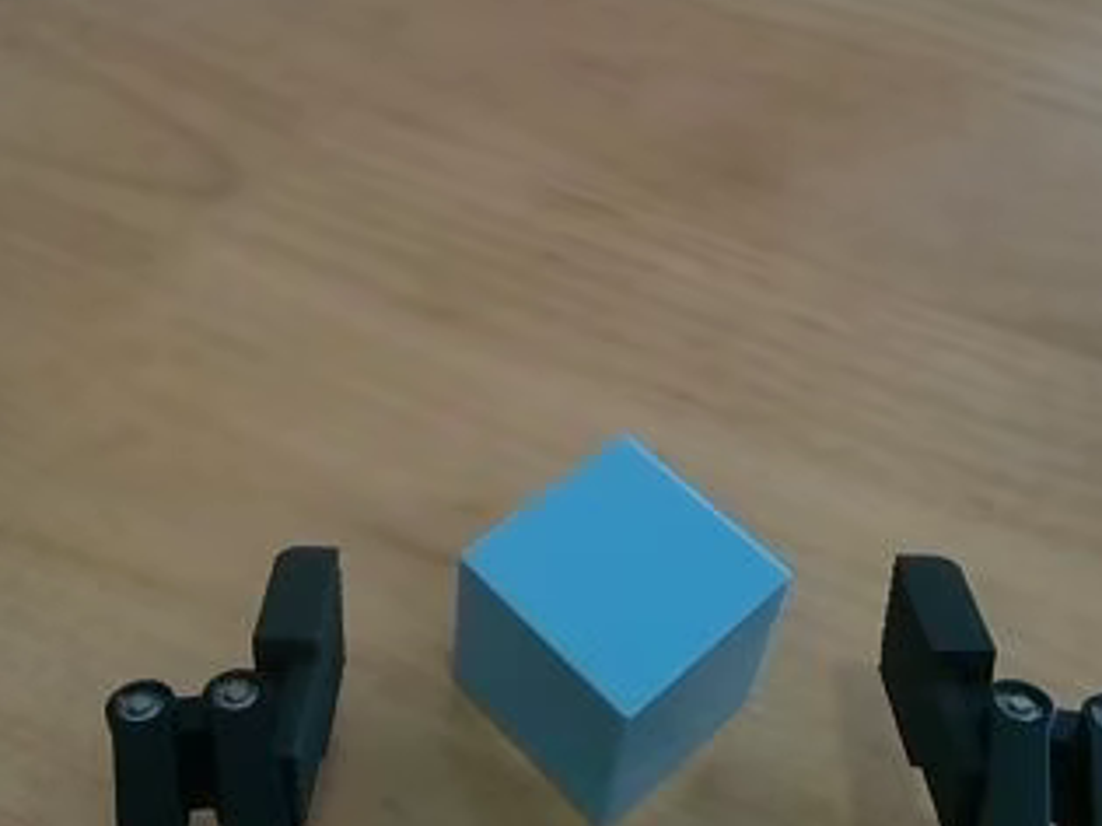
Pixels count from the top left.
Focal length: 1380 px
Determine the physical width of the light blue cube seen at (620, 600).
Around 4.0 centimetres, I'd say.
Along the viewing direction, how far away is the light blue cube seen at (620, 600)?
Somewhere near 16.8 centimetres.
